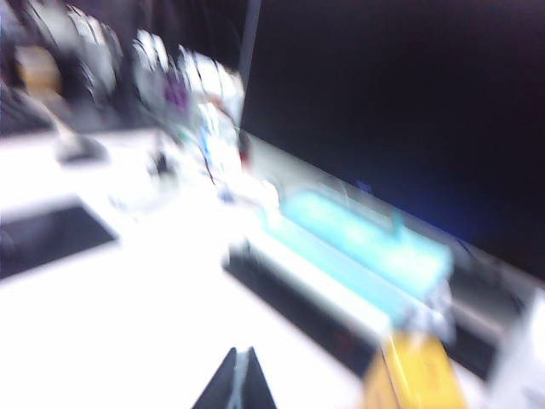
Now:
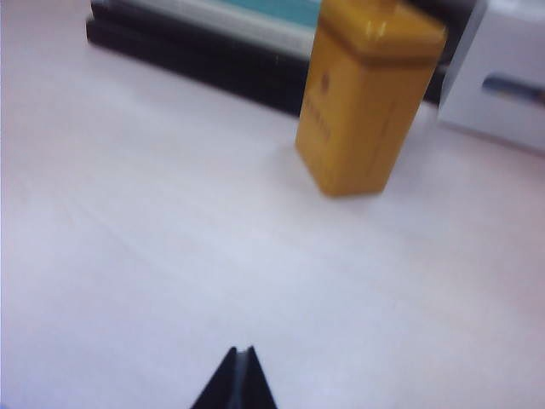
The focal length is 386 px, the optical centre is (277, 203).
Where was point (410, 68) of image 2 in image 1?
out of view
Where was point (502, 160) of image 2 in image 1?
out of view
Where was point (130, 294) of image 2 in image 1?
out of view
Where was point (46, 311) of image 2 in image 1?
out of view
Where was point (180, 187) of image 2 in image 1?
out of view
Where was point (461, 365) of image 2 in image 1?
out of view
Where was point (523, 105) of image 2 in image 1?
out of view
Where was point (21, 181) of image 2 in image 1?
out of view
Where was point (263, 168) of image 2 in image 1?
out of view
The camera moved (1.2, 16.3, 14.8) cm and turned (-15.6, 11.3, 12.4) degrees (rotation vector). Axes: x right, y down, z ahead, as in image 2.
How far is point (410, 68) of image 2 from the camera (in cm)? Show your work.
Same point in image 1: out of view, so can't triangulate
Depth: about 24.4 cm
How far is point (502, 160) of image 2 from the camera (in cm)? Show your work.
Same point in image 1: out of view, so can't triangulate
Depth: about 38.2 cm
